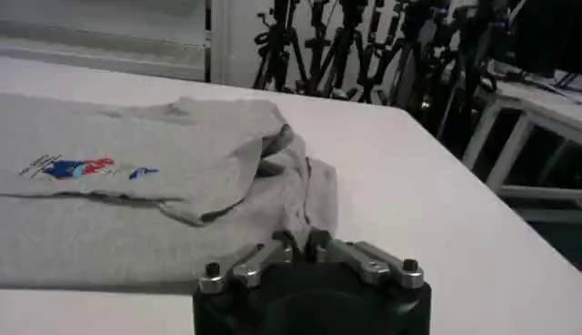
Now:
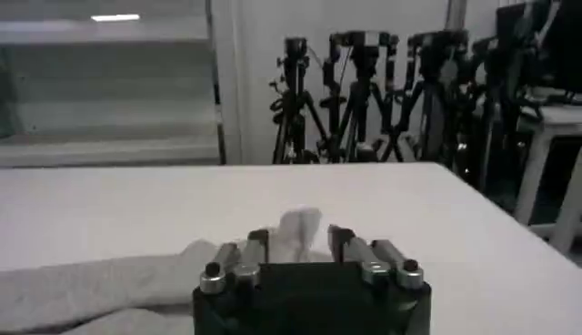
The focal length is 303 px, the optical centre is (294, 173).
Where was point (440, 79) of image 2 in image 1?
[418, 39]
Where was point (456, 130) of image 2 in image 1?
[424, 90]
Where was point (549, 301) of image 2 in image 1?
[458, 201]
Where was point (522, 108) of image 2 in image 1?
[482, 78]
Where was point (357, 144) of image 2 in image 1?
[333, 89]
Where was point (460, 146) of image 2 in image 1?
[424, 104]
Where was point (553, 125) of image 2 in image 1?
[503, 97]
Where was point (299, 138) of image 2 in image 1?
[281, 75]
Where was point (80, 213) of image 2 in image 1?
[87, 105]
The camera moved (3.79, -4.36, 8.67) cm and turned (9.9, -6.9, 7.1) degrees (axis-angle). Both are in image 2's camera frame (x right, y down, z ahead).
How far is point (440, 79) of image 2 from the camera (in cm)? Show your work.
Match in image 1: (418, 39)
Lens distortion: small
With the camera's turn undone = (418, 39) rotated by (-9.9, 6.9, -7.1) degrees = (439, 76)
Parallax in y = 76 - 79 = -3 px, too small to triangulate
Estimated depth ≈ 113.2 cm
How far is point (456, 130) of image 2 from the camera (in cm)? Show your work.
Match in image 1: (424, 90)
Lens distortion: small
With the camera's turn undone = (424, 90) rotated by (-9.9, 6.9, -7.1) degrees = (455, 123)
Parallax in y = 123 - 130 = -7 px, too small to triangulate
Estimated depth ≈ 110.8 cm
